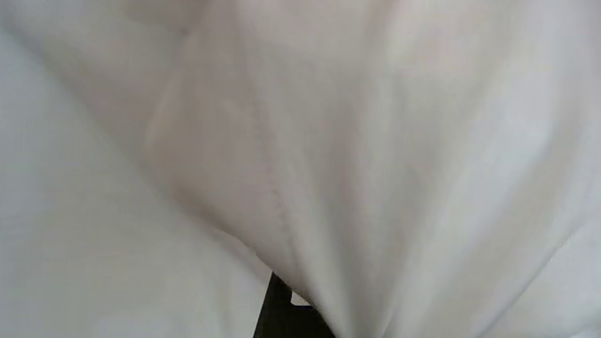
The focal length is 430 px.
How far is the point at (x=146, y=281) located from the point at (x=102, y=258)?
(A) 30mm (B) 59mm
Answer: A
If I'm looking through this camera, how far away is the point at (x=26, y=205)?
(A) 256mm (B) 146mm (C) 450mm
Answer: A
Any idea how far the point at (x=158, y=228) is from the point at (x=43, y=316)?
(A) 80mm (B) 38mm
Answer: A
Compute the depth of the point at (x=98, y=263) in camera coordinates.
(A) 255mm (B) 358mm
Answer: A
